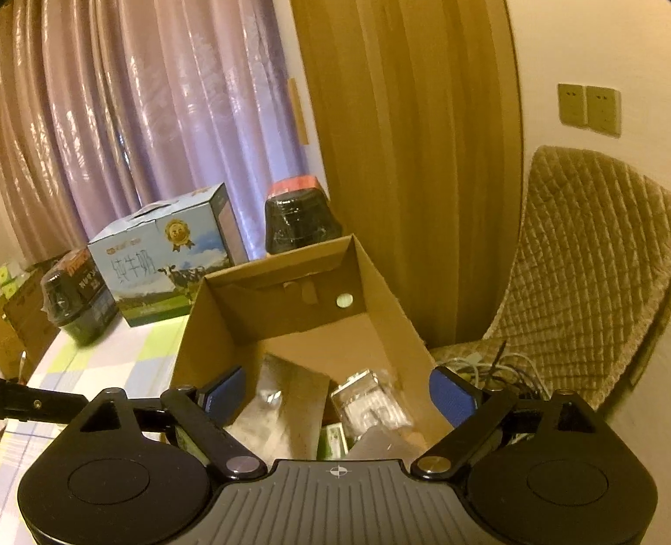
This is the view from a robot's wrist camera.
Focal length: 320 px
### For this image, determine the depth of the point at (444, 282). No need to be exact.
84 centimetres.

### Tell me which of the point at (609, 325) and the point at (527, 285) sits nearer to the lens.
The point at (609, 325).

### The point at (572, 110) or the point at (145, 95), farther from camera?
The point at (145, 95).

